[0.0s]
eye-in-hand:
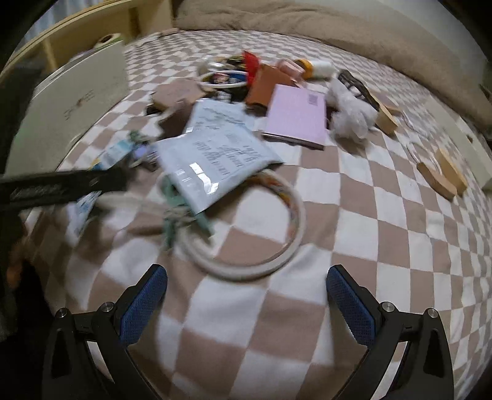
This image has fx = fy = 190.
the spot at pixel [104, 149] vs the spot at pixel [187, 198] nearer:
The spot at pixel [187, 198].
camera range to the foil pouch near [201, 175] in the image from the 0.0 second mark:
0.125 m.
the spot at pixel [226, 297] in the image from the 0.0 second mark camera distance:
0.102 m.
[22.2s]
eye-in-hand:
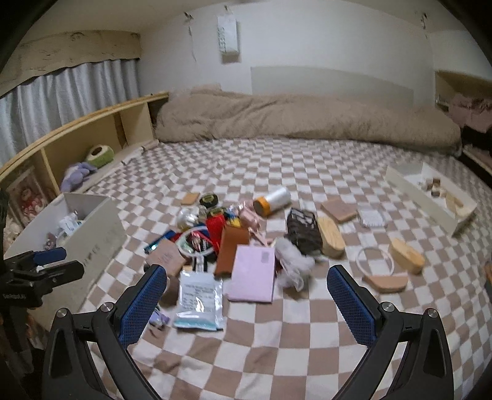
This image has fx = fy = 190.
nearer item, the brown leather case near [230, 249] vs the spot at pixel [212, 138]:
The brown leather case near [230, 249].
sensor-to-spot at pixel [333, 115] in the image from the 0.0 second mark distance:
0.173 m.
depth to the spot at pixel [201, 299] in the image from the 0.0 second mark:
0.101 m.
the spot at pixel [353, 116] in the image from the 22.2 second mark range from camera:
0.737 m.
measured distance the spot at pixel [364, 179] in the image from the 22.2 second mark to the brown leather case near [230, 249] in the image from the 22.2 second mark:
0.479 m.
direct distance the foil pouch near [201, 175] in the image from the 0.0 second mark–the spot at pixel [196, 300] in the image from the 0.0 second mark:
0.081 m.
